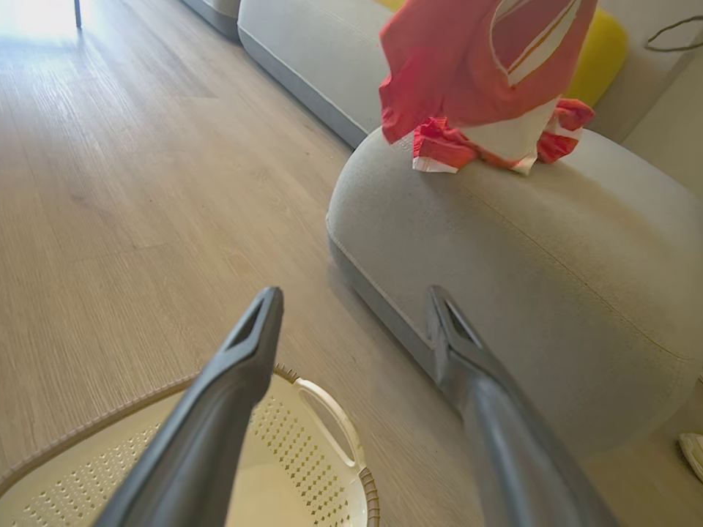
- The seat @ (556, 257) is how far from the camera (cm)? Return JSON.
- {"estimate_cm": 41.6}
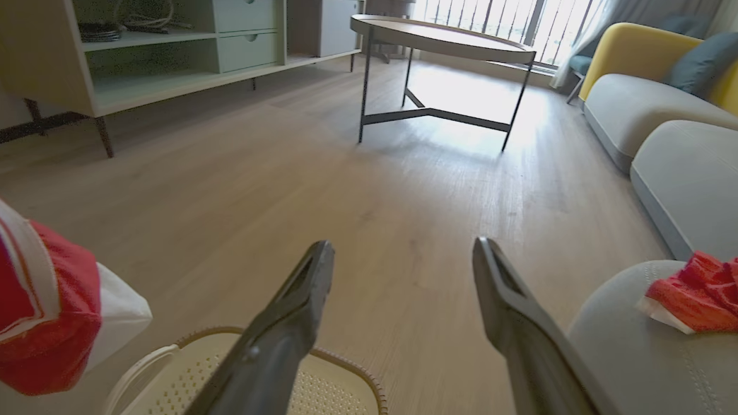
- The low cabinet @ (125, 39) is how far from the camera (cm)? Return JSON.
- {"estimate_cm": 110.8}
